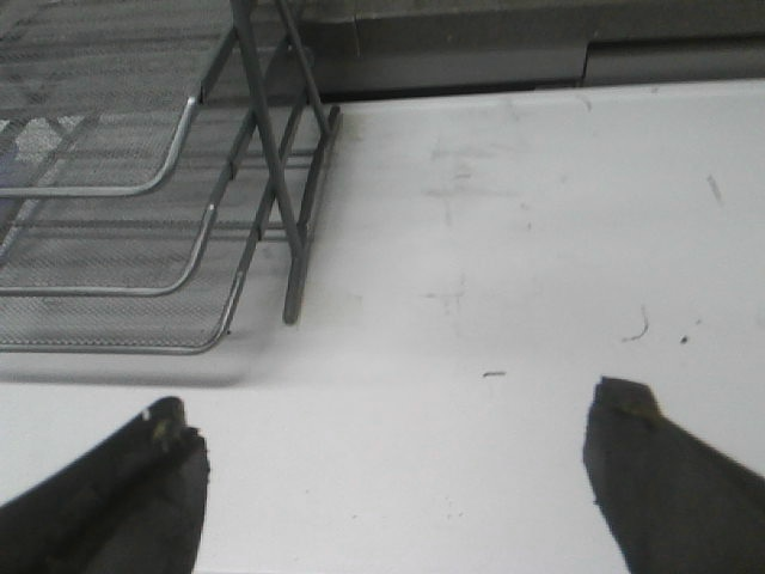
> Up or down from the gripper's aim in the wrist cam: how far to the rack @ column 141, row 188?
up by 0.2 cm
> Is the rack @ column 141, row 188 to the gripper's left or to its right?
left
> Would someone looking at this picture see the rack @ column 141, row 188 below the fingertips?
no
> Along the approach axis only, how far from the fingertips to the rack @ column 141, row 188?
21.6 cm
